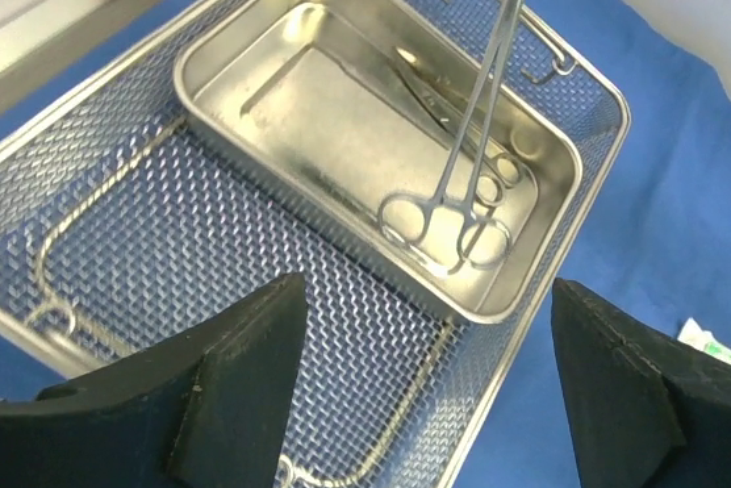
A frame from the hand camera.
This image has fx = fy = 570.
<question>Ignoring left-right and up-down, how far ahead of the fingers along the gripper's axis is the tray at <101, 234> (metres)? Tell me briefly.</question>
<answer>About 0.104 metres.</answer>
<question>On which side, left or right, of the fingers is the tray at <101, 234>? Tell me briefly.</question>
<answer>Should be left.</answer>
